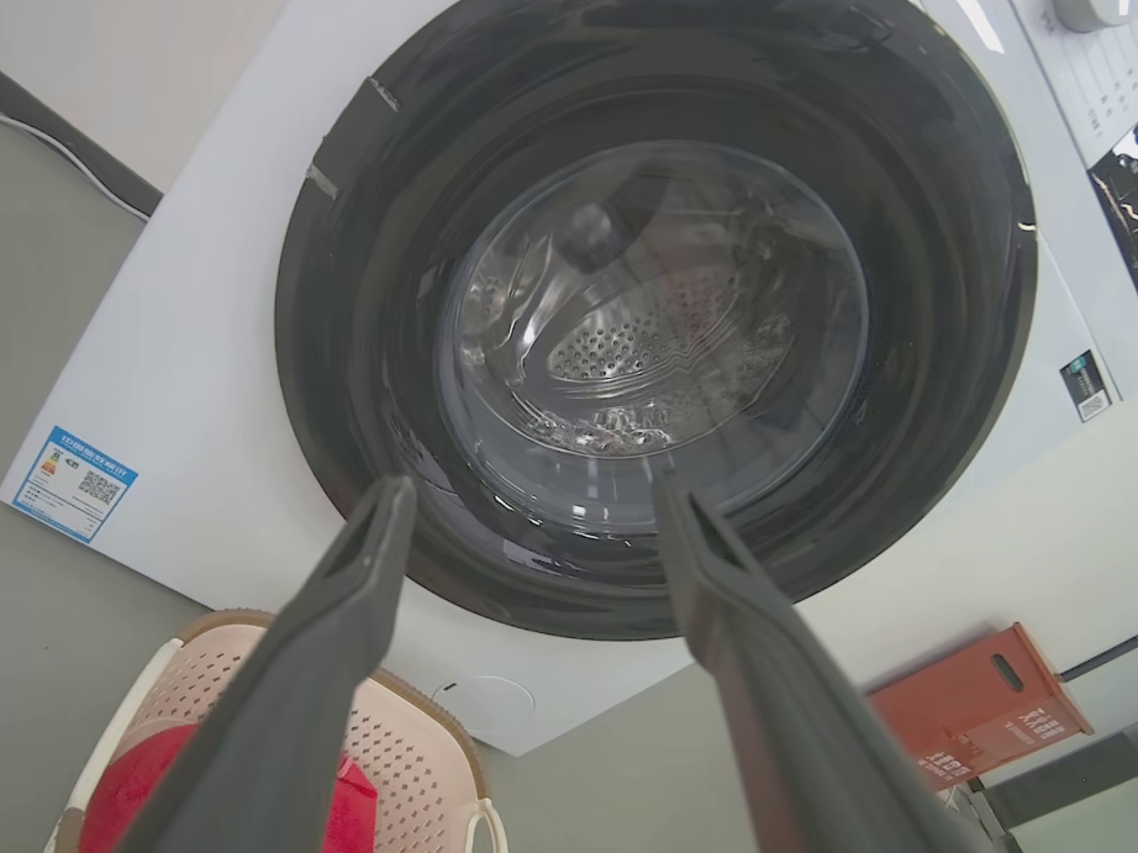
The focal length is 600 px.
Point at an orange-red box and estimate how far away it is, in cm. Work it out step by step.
Location: (976, 705)
Endpoints: (948, 653), (1006, 763)
Apparent span = sqrt((1006 - 948)^2 + (763 - 653)^2) = 124 px
Physical span: about 26.0 cm
Distance = focal length * physical span / apparent span = 600 * 26.0 / 124 = 125.8 cm
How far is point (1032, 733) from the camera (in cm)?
115.9
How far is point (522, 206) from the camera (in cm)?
35.2
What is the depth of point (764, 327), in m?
0.42
